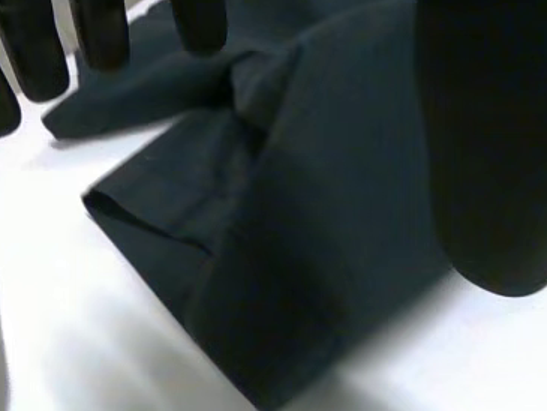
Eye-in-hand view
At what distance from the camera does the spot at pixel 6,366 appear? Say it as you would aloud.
twenty-eight centimetres
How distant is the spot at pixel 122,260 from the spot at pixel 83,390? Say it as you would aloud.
eight centimetres
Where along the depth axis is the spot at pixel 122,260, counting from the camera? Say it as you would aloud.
thirty-one centimetres
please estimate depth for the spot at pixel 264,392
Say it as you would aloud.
twenty-one centimetres
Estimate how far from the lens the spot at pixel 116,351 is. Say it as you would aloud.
twenty-six centimetres
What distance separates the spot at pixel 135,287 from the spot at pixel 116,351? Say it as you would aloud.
four centimetres
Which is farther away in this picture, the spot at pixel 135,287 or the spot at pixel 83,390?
the spot at pixel 135,287
